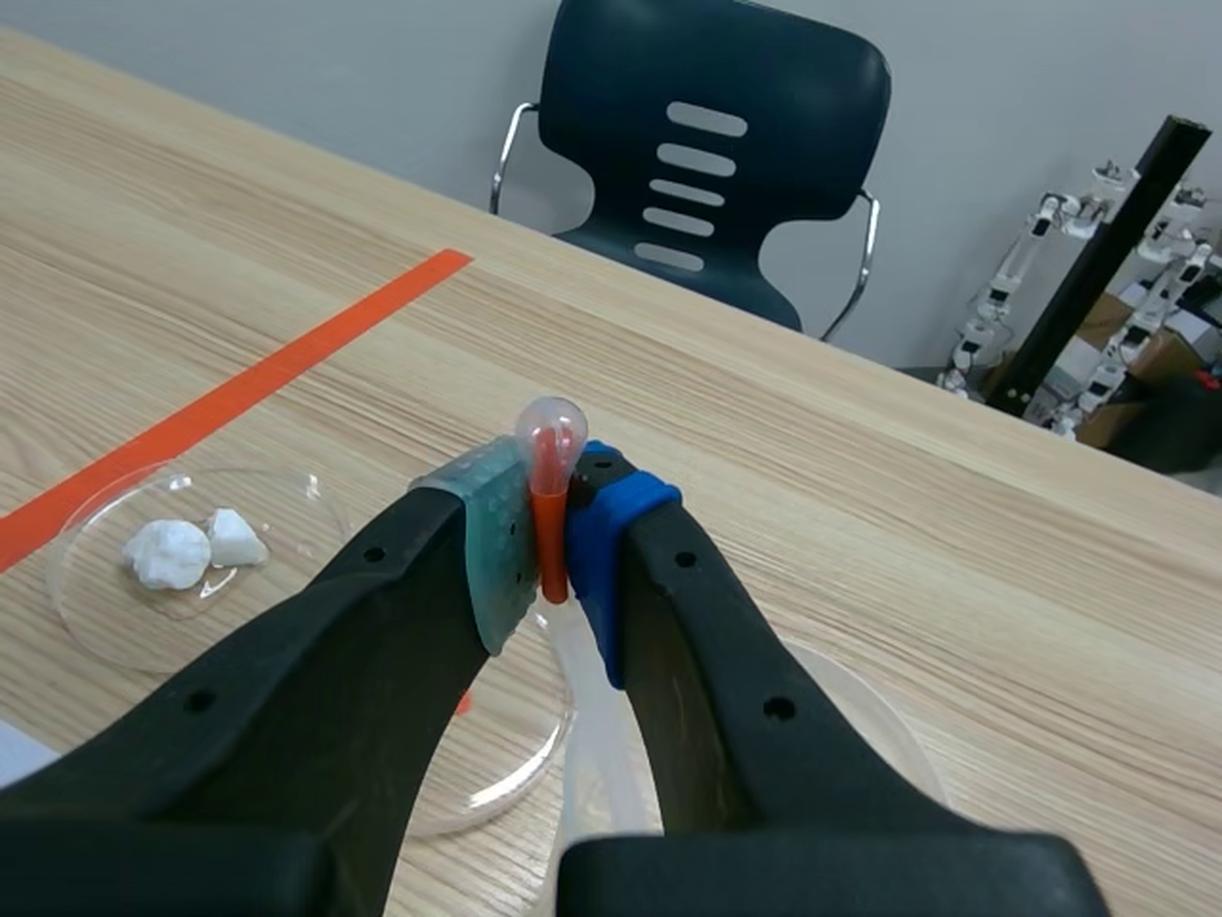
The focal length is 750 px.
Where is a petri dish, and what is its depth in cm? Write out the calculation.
Position in the image: (142, 629)
Opposite edges: (67, 629), (301, 474)
Apparent span = sqrt((301 - 67)^2 + (629 - 474)^2) = 281 px
True span ≈ 9.2 cm
Distance = focal length * true span / apparent span = 750 * 9.2 / 281 = 24.6 cm
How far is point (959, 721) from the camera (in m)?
0.28
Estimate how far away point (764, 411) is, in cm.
39.9
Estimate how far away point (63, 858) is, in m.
0.04
